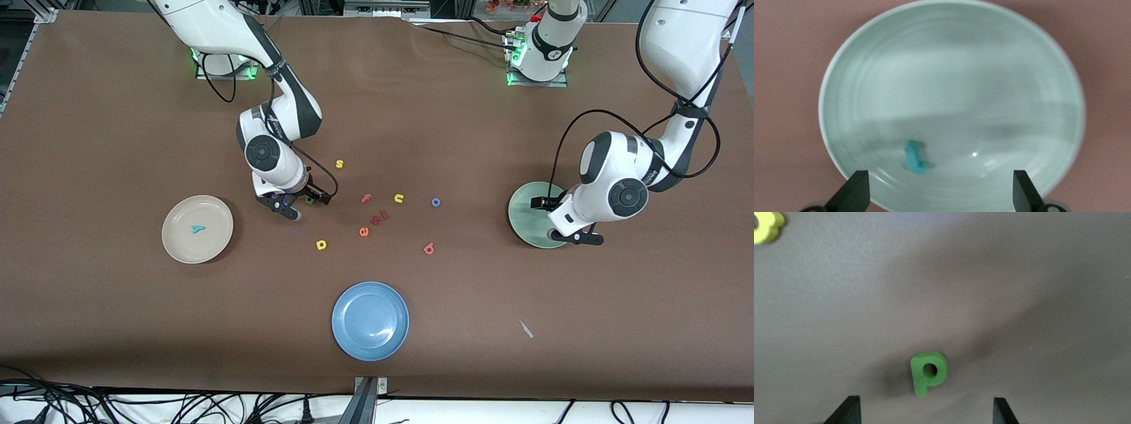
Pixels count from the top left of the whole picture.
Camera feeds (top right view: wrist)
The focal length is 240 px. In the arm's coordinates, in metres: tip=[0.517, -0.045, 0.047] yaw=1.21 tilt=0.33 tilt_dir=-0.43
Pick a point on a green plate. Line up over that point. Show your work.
Green plate: pixel (942, 55)
Spot straight below the gripper: (946, 131)
Gap right in the image: about 0.000 m
Gap up in the image: about 0.068 m
Image right, in the arm's axes = (cos(yaw), sin(yaw)) = (cos(1.21), sin(1.21)) = (0.353, 0.936)
Image up, in the arm's axes = (-sin(yaw), cos(yaw)) = (-0.936, 0.353)
Move = gap right * image right + gap up * image up = 0.000 * (0.353, 0.936) + 0.068 * (-0.936, 0.353) = (-0.064, 0.024) m
Goal = tip + move = (0.517, -0.045) + (-0.064, 0.024) = (0.453, -0.021) m
Distance to move = sqrt((-0.064)^2 + 0.024^2) = 0.068 m
Already lined up (within 0.02 m)? 0.068 >= 0.02, so no
